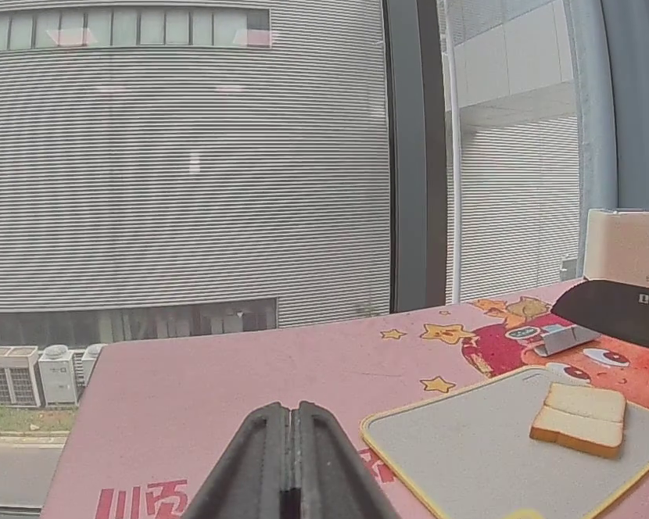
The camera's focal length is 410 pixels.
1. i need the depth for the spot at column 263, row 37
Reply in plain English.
The depth of the spot at column 263, row 37 is 95.1 centimetres.
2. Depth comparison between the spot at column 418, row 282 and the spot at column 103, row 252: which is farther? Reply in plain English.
In terms of distance to the camera, between the spot at column 418, row 282 and the spot at column 103, row 252 the larger belongs to the spot at column 418, row 282.
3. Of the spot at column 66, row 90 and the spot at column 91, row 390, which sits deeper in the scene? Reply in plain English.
Between the spot at column 66, row 90 and the spot at column 91, row 390, the more distant from the lens is the spot at column 66, row 90.
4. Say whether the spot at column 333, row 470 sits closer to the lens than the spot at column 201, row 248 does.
Yep
